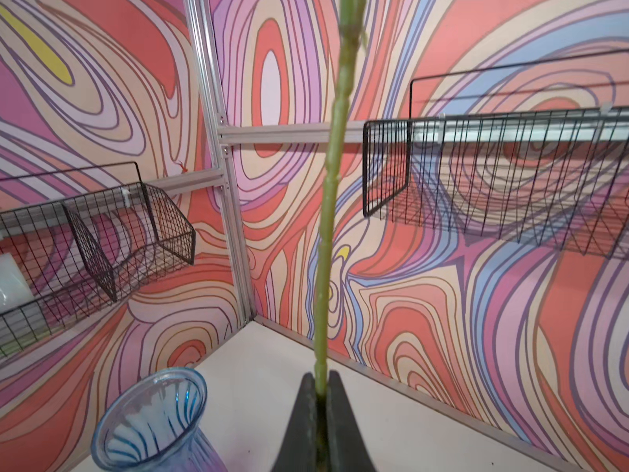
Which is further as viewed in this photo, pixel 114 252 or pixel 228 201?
pixel 228 201

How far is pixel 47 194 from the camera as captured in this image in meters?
0.405

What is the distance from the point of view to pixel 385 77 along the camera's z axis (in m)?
0.404

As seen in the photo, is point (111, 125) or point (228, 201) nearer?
point (111, 125)

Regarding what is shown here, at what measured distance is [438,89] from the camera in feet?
1.212

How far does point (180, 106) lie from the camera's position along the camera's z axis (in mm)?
546

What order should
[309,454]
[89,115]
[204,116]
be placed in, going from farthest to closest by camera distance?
1. [204,116]
2. [89,115]
3. [309,454]

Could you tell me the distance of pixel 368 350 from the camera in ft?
1.894

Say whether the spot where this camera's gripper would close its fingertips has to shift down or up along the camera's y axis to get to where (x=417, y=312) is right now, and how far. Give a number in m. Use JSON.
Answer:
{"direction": "down", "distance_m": 0.084}

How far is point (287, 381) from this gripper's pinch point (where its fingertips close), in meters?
0.512

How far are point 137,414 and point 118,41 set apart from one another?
20.95 inches

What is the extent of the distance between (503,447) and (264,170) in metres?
0.636

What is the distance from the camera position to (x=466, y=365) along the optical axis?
461 mm

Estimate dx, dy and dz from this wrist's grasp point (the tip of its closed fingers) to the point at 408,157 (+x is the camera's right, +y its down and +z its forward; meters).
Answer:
(0.140, -0.160, 0.299)

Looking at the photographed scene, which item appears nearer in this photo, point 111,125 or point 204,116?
point 111,125

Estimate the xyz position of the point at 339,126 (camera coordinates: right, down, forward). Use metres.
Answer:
(0.007, -0.029, 0.073)

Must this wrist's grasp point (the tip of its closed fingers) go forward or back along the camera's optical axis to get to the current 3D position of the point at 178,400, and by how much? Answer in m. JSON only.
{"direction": "forward", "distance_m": 0.201}

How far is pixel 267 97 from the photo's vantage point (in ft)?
1.738

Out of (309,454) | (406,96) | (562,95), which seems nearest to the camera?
(309,454)

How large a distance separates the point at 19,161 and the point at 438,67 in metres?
0.604

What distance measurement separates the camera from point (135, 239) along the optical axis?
1.653 ft

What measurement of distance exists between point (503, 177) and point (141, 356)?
0.727 metres

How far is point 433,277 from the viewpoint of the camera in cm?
45.4

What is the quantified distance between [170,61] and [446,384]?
0.786 m

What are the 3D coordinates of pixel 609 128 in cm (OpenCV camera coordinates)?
(29.2, -10.0, 25.7)

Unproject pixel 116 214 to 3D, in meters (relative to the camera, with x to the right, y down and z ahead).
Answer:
(-0.348, -0.035, 0.467)

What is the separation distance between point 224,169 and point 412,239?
445 mm
